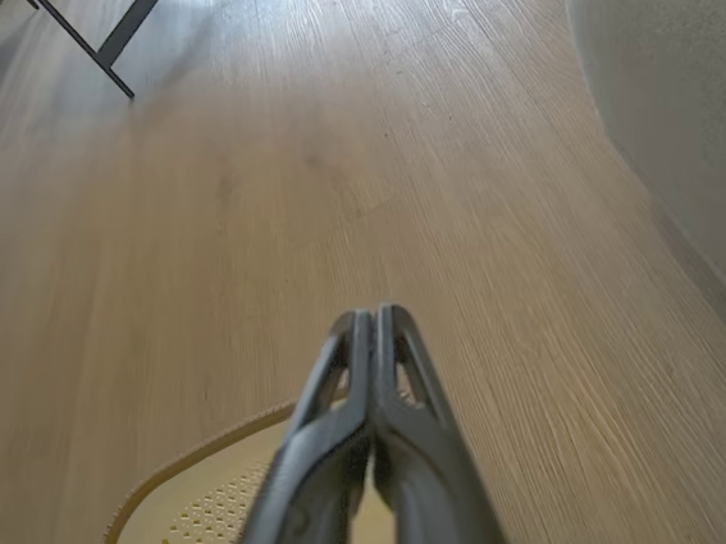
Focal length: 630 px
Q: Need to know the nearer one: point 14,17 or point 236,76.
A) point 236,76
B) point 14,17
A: A) point 236,76
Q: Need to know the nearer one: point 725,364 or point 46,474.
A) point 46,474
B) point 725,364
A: B) point 725,364
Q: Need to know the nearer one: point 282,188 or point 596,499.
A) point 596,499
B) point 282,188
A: A) point 596,499
